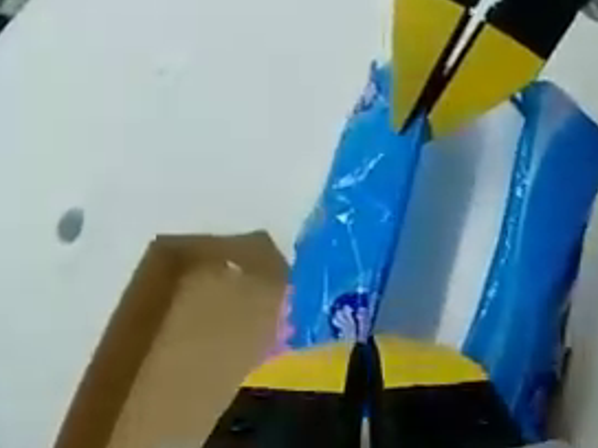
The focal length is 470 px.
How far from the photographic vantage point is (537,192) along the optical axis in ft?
0.418

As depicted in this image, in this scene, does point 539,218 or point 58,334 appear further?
point 58,334

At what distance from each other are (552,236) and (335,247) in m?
0.067

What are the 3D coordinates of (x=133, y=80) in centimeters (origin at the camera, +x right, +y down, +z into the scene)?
(-21.4, -17.3, 54.6)

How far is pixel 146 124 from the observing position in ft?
1.639

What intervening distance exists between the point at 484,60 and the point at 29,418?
1.583 feet

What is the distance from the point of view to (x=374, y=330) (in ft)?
0.435

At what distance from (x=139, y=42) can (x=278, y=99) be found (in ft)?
0.870

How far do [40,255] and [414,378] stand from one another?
19.06 inches

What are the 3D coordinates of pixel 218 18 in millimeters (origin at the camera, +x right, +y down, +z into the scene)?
(-108, -257, 550)

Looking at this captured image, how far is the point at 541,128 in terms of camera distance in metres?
0.132

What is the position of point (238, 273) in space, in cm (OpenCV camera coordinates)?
(-4.3, 3.6, 33.3)

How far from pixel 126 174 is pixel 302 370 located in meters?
0.426

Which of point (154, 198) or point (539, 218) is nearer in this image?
point (539, 218)

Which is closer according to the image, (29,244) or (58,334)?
(58,334)

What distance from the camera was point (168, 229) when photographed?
1.396ft

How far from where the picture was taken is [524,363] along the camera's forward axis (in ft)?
0.372

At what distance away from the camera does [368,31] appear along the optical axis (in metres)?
0.460

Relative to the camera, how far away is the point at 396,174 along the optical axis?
0.141 meters

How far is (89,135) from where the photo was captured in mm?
525

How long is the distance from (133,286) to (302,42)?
12.24 inches

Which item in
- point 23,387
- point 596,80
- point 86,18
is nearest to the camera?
point 596,80

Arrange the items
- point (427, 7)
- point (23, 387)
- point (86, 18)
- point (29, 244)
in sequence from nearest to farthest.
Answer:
point (427, 7)
point (23, 387)
point (29, 244)
point (86, 18)
